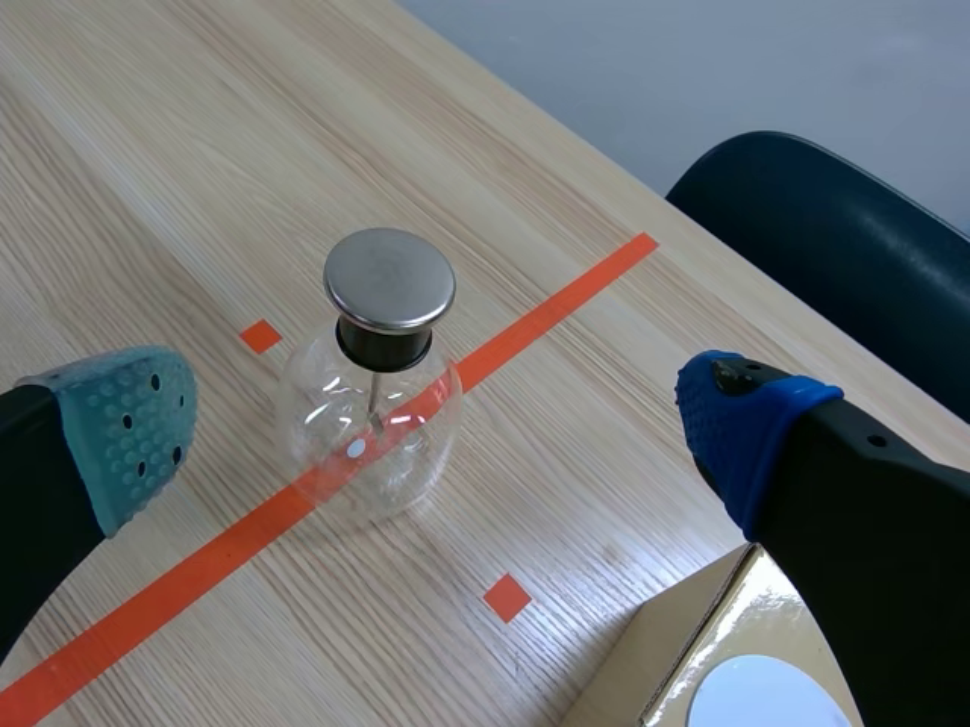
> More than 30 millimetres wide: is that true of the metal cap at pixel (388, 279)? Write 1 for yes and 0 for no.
1
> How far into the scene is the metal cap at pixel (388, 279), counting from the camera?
221 millimetres
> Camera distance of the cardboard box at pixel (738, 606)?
234 millimetres
